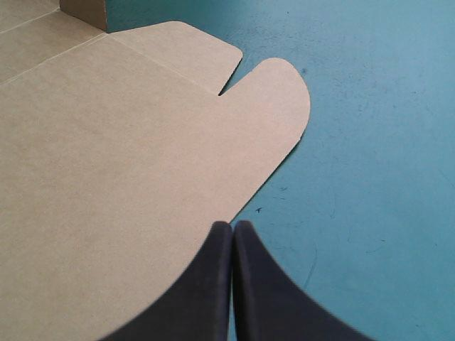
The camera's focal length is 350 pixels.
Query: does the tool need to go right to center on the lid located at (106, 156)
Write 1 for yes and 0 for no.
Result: 0
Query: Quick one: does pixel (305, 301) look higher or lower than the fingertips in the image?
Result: lower
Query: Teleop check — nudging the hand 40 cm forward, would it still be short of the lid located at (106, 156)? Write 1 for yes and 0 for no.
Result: 0
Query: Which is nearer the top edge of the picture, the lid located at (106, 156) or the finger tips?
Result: the lid located at (106, 156)
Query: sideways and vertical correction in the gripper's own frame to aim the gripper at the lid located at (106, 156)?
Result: left by 11.0 cm, then down by 4.2 cm
